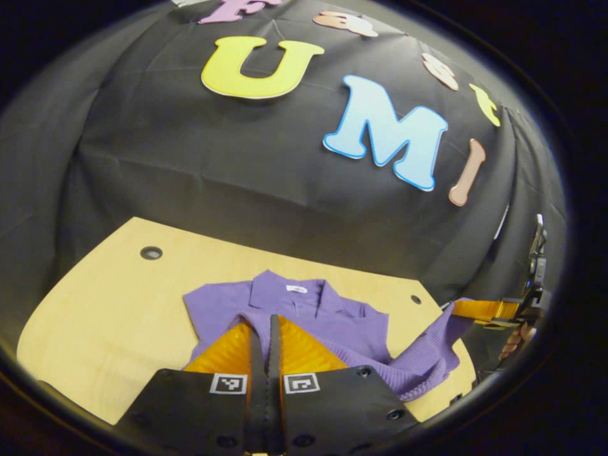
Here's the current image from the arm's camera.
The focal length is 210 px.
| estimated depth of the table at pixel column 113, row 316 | 0.207 m |
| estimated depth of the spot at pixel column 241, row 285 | 0.445 m |
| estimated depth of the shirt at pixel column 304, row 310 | 0.454 m |
